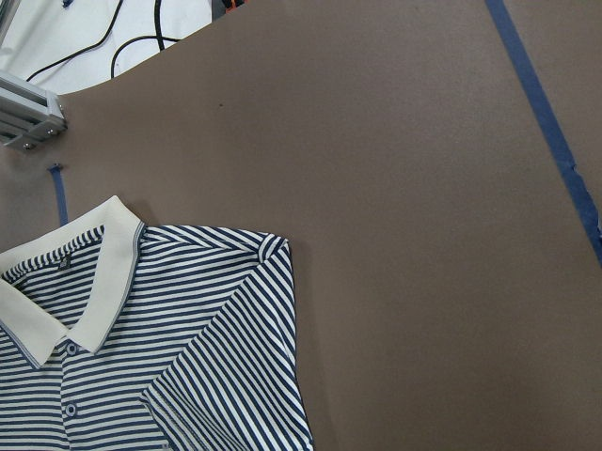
Q1. What is the distance between the spot at 417,141 and the spot at 331,374, measured point to point? (Unit: centimeters)
A1. 17.2 centimeters

Q2. Tell me the distance between the camera and the spot at 417,141. (Unit: centimeters)
A2. 30.2 centimeters

Q3. Distance between the spot at 300,364 and the spot at 364,303 please
(Unit: centimeters)
A3. 6.4 centimeters

Q4. What's the 3D distance the spot at 239,396 to the spot at 93,250? (Unit: centimeters)
A4. 18.5 centimeters

Q5. In this picture, how far from the camera is the spot at 364,303? (Unit: centimeters)
A5. 29.9 centimeters

Q6. Let me know the depth of the spot at 413,430. (Unit: centimeters)
A6. 27.6 centimeters

Q7. Checking: how far is the spot at 93,250 from my camera right now? (Unit: centimeters)
A7. 38.3 centimeters

